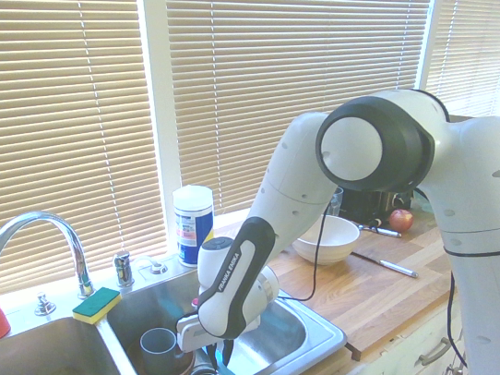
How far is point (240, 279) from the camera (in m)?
0.597
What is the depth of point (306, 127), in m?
0.505
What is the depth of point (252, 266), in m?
0.577
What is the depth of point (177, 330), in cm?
79.9
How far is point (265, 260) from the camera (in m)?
0.573
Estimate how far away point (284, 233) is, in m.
0.560
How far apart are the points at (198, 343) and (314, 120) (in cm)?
54.6
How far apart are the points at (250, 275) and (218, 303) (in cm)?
8.9
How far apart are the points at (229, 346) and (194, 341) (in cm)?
10.7
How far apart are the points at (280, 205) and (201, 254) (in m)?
0.249
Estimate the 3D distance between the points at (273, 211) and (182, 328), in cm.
37.7
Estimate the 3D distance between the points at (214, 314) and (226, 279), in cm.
7.3
